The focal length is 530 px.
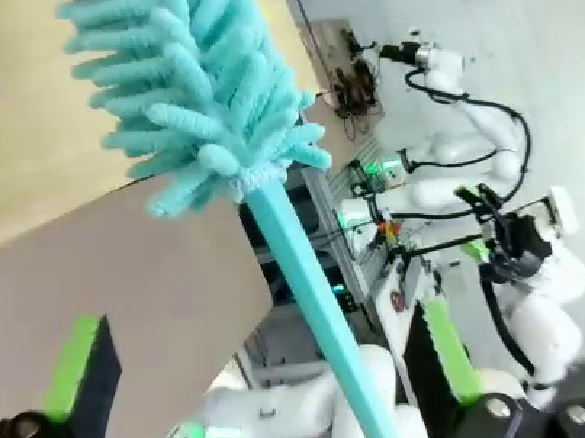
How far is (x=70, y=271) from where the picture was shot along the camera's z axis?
2.258 feet

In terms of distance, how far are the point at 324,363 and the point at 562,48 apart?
236.7 cm

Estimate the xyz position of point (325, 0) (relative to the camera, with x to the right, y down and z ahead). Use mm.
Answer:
(232, -1434, 3273)

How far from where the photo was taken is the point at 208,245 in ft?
3.25

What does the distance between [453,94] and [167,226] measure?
126.9cm

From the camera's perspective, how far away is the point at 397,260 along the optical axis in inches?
96.25

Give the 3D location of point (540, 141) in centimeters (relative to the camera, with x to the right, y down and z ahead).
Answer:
(162.5, -48.6, 316.5)

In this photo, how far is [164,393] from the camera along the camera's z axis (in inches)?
31.25

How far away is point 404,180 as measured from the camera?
8.666 feet

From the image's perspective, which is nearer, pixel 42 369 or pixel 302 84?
pixel 42 369

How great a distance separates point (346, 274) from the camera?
2.08 metres

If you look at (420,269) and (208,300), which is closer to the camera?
(208,300)

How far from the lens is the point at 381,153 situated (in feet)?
9.06

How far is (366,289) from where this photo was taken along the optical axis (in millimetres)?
2129

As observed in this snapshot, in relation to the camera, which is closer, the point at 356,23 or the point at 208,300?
the point at 208,300

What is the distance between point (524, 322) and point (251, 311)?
53.8 cm

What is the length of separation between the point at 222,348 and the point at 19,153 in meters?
0.74
